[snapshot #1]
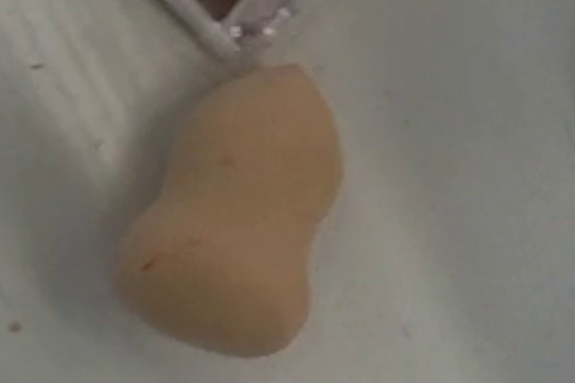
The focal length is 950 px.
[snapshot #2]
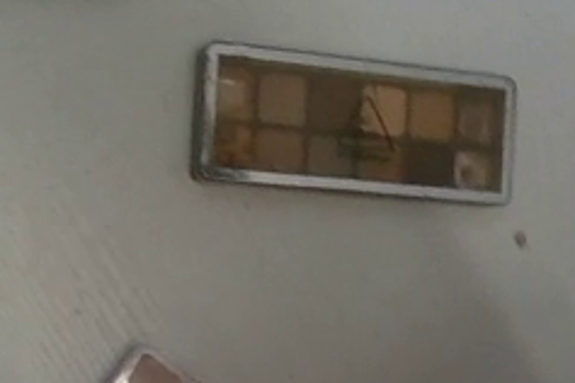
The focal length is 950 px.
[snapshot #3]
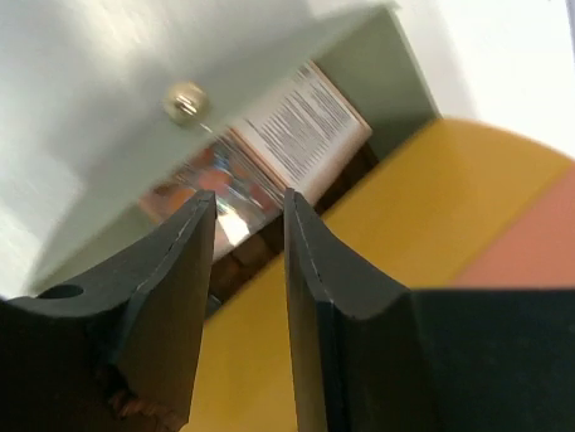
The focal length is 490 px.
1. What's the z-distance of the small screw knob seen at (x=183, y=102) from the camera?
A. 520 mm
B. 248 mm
B
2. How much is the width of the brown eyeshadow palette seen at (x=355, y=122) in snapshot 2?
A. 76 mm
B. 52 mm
B
